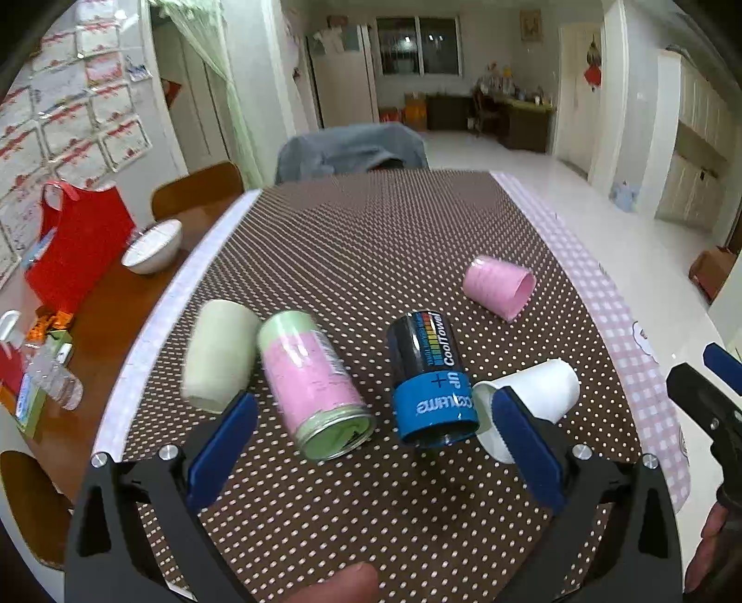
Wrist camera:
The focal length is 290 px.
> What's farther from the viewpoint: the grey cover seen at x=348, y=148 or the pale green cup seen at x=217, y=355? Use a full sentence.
Between the grey cover seen at x=348, y=148 and the pale green cup seen at x=217, y=355, the more distant from the lens is the grey cover.
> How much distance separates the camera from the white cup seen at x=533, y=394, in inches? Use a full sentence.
The depth of the white cup seen at x=533, y=394 is 7.2 inches.
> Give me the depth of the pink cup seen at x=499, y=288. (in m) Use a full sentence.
The pink cup seen at x=499, y=288 sits 0.289 metres from the camera.
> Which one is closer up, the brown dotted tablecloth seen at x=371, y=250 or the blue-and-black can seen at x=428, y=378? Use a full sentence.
Of the blue-and-black can seen at x=428, y=378 and the brown dotted tablecloth seen at x=371, y=250, the one nearer the lens is the blue-and-black can.
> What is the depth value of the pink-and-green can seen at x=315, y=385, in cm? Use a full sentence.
The pink-and-green can seen at x=315, y=385 lies at roughly 21.2 centimetres from the camera.
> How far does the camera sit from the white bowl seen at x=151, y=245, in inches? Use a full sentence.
The white bowl seen at x=151, y=245 appears at a camera distance of 20.1 inches.
